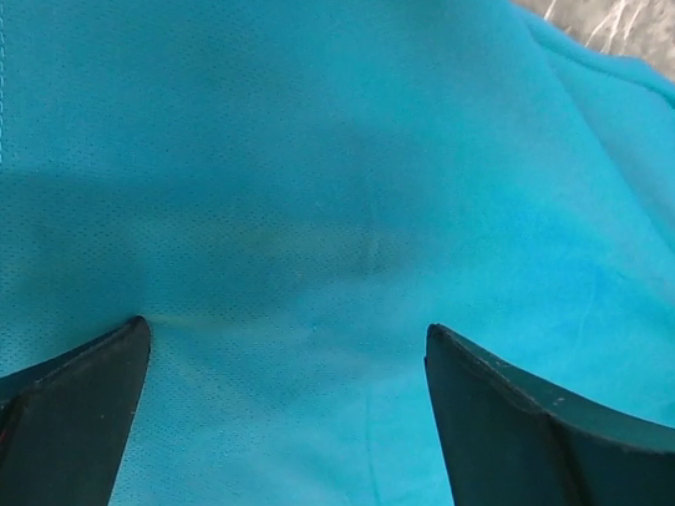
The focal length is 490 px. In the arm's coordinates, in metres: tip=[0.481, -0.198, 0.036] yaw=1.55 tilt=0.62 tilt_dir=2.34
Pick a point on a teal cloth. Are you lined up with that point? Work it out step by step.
Teal cloth: at (295, 168)
Where the gripper would land if it went straight down: (261, 304)
Gap right in the image ~ 0.014 m
Gap up in the image ~ 0.044 m
Image right, in the arm's axes = (cos(yaw), sin(yaw)) = (cos(1.55), sin(1.55)) = (0.021, 1.000)
Image up, in the arm's axes = (-sin(yaw), cos(yaw)) = (-1.000, 0.021)
Move = gap right * image right + gap up * image up = 0.014 * (0.021, 1.000) + 0.044 * (-1.000, 0.021) = (-0.044, 0.015) m
Target = tip + move = (0.481, -0.198) + (-0.044, 0.015) = (0.437, -0.183) m
Length of the move = sqrt((-0.044)**2 + 0.015**2) = 0.046 m
Lined up (within 0.02 m)? 0.046 >= 0.02, so no
